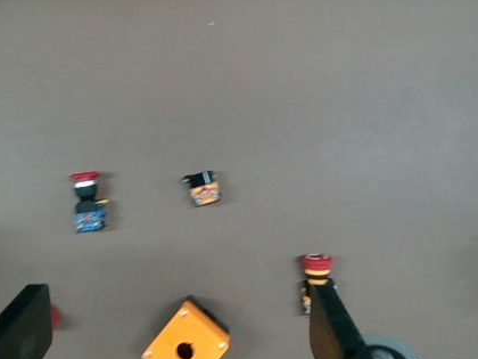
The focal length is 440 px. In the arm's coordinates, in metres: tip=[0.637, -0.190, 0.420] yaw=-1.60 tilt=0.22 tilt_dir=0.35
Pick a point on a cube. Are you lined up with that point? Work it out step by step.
Cube: at (186, 349)
Spot straight below the gripper: (238, 233)
Gap right in the picture ~ -0.063 m
Gap up in the picture ~ -0.134 m
Picture right, in the arm's axes = (cos(yaw), sin(yaw)) = (cos(-1.60), sin(-1.60)) = (-0.029, -1.000)
Picture up, in the arm's axes = (-sin(yaw), cos(yaw)) = (1.000, -0.029)
Move = gap right * picture right + gap up * picture up = -0.063 * (-0.029, -1.000) + (-0.134) * (1.000, -0.029) = (-0.132, 0.067) m
New position = tip + move = (0.637, -0.190) + (-0.132, 0.067) = (0.505, -0.123) m
Length of the move = sqrt((-0.132)**2 + 0.067**2) = 0.148 m
Lined up (within 0.02 m)? 0.148 >= 0.02, so no
